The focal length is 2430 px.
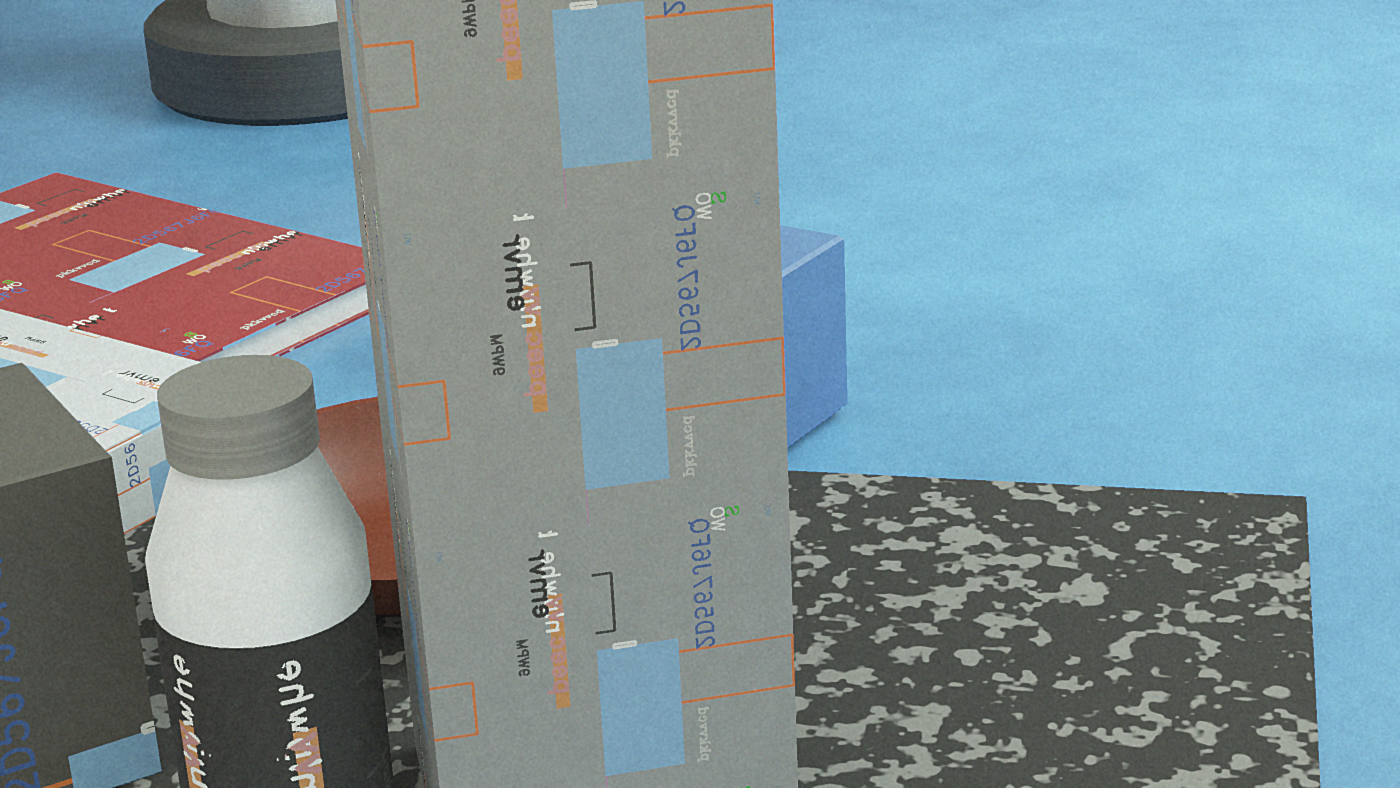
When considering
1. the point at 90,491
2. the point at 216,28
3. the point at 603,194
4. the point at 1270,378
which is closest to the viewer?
the point at 603,194

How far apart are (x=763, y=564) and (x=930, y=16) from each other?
674mm

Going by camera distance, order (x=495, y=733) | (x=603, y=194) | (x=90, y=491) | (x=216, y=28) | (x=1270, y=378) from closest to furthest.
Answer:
(x=603, y=194) → (x=495, y=733) → (x=90, y=491) → (x=1270, y=378) → (x=216, y=28)

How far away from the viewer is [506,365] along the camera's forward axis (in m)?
0.45

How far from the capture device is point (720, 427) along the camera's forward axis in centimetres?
46.6

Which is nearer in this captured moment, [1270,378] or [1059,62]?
[1270,378]

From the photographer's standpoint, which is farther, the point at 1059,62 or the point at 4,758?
the point at 1059,62

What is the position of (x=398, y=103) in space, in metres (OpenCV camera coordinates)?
(-0.053, -0.051, 0.428)

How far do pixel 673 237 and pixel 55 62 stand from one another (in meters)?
0.73

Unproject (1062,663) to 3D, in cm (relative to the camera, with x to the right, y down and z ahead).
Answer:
(8.7, 6.5, 58.3)

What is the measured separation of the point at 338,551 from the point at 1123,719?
0.19 meters

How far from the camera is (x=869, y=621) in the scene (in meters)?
0.61

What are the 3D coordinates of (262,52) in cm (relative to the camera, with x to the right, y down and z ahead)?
(-17.8, -13.9, 99.1)

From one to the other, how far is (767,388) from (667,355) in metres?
0.02

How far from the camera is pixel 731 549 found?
1.567 ft

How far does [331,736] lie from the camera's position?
1.591 ft

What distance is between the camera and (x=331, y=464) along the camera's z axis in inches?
26.44

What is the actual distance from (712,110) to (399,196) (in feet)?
0.19

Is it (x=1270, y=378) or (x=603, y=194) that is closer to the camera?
(x=603, y=194)

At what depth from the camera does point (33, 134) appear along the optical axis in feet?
3.31

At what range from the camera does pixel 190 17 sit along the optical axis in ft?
3.40

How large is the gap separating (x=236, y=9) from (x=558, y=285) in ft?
2.00

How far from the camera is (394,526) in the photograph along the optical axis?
526 millimetres
